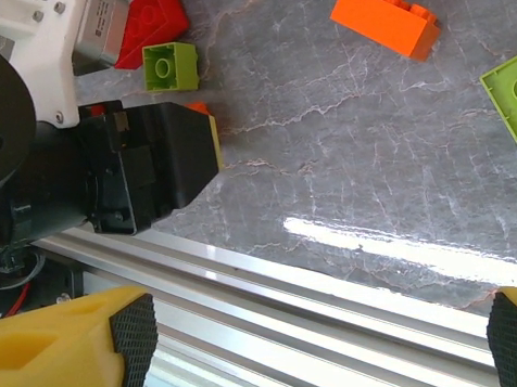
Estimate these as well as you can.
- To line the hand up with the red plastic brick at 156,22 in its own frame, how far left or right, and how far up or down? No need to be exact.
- left 11 centimeters, up 2 centimeters
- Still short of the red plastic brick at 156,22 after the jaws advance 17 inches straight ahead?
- no
